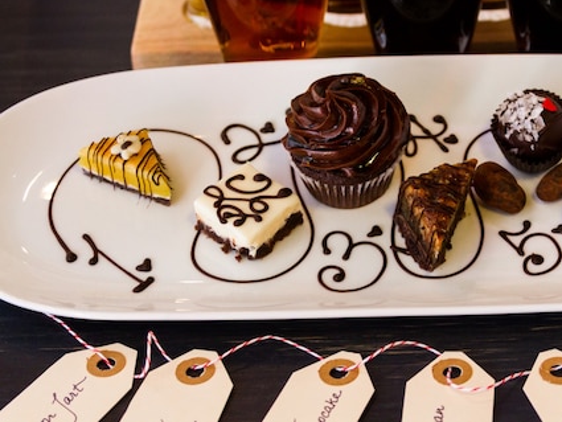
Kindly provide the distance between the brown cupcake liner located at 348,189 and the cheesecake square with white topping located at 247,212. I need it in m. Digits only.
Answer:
0.046
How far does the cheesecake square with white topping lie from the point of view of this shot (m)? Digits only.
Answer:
0.587
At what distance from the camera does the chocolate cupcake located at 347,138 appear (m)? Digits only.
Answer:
0.591
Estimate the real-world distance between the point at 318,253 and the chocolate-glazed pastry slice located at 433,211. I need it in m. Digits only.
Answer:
0.054
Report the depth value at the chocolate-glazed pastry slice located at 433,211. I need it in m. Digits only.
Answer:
0.578
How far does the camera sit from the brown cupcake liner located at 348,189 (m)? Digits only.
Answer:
0.603
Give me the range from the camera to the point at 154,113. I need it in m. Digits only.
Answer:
0.653
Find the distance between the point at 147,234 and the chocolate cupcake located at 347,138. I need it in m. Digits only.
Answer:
0.097
